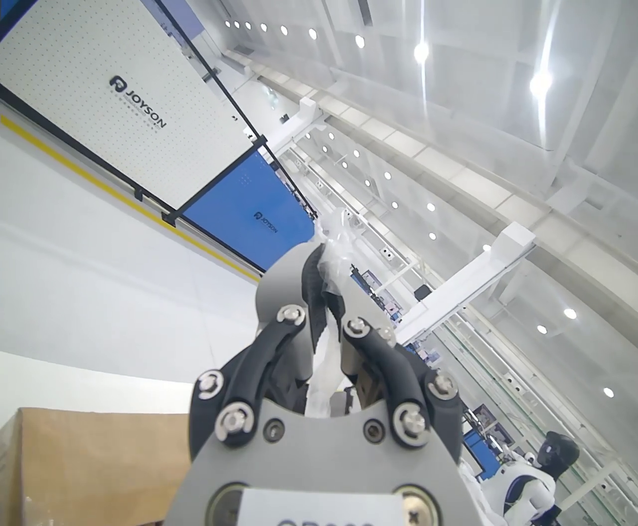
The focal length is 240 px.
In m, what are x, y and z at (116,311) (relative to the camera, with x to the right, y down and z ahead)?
(-1.030, 0.241, 1.122)

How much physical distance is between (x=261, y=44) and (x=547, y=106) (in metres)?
8.744

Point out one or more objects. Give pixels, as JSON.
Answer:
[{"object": "crumpled clear plastic bag", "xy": [335, 227]}]

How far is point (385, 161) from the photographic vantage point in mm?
6740

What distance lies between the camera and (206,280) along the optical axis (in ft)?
6.659

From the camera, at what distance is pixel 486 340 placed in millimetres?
6741

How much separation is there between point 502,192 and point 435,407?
623.2 centimetres

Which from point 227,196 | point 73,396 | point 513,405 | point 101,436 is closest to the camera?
point 101,436

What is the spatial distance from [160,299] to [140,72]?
1.483m

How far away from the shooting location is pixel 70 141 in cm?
148.1

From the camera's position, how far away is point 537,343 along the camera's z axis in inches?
232.65

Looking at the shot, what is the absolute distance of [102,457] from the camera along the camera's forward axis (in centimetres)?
19.1

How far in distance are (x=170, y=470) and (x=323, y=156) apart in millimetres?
8702

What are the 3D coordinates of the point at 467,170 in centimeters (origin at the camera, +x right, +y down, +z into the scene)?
(320.7, -211.1, 533.1)

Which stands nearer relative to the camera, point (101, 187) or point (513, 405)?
point (101, 187)

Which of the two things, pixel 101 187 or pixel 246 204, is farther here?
pixel 246 204

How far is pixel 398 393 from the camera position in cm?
6.6

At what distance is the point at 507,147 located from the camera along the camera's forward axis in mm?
4483
